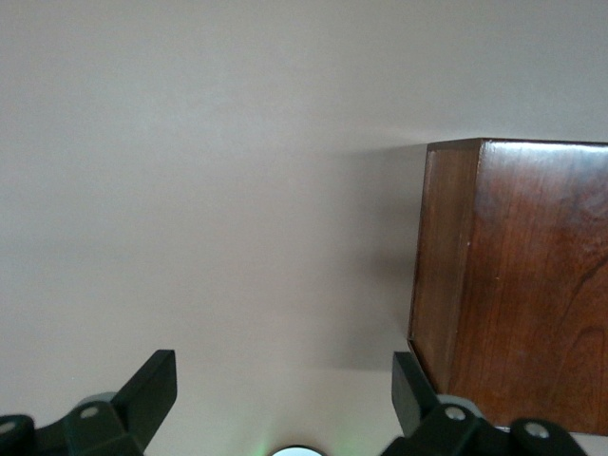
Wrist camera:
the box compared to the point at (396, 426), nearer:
The box
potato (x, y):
Potato not found
